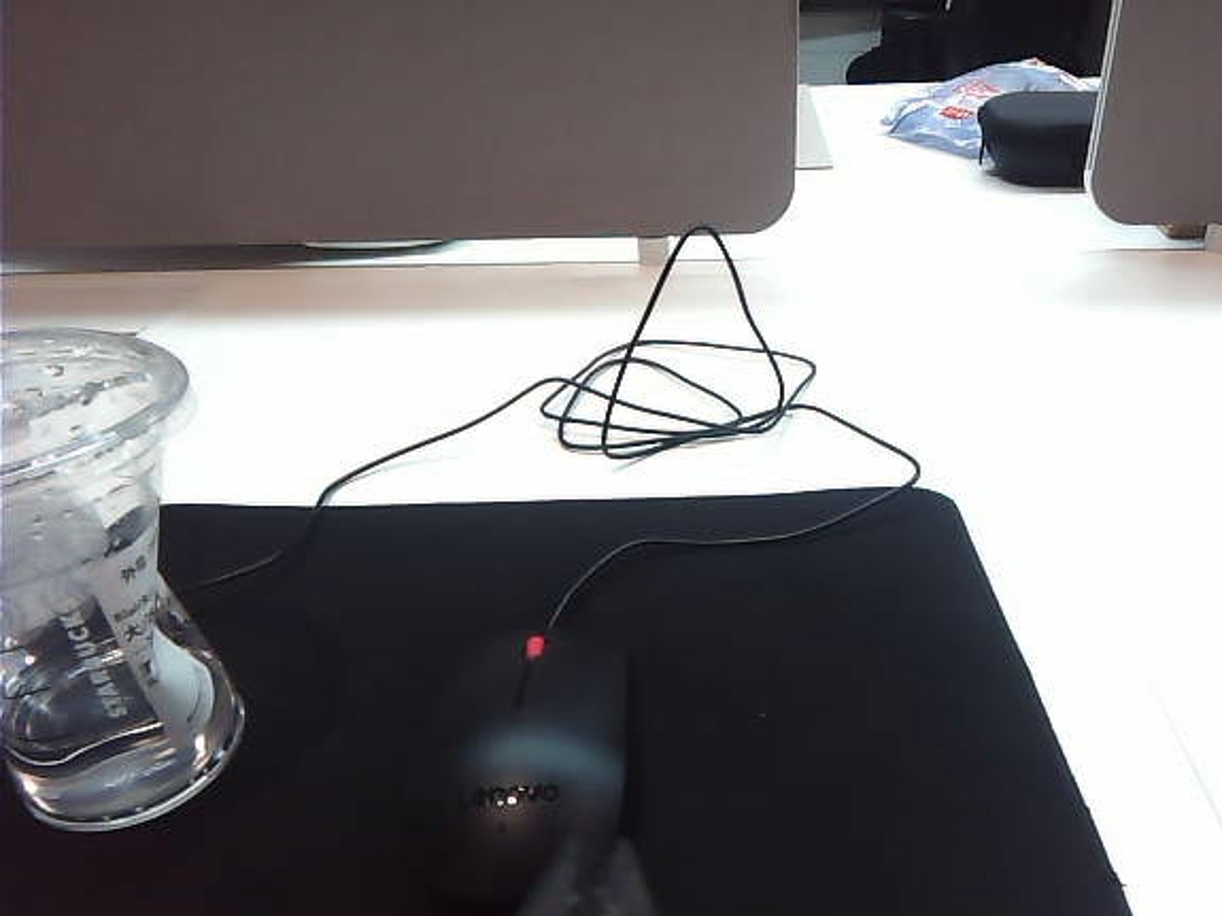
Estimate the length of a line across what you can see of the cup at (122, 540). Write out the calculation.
True size ≈ 13.7 cm
Opposite edges: (122, 334), (122, 825)
Size in pixels = 825 - 334 = 491 px
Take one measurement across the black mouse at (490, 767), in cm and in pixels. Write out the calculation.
True size ≈ 5.5 cm
Opposite edges: (417, 767), (623, 767)
Size in pixels = 623 - 417 = 206 px
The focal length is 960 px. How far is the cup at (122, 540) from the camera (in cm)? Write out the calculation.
Distance = focal length × true size / size in pixels = 960 × 13.7 / 491 = 26.8 cm
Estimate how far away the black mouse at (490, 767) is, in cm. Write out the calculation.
Distance = focal length × true size / size in pixels = 960 × 5.5 / 206 = 25.6 cm
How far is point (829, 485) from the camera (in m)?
0.43
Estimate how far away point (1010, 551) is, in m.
0.38
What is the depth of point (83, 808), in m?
0.27
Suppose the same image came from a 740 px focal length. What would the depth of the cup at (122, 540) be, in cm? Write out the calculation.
Distance = focal length × true size / size in pixels = 740 × 13.7 / 491 = 20.6 cm
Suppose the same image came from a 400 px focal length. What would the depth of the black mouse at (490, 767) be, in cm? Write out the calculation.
Distance = focal length × true size / size in pixels = 400 × 5.5 / 206 = 10.7 cm
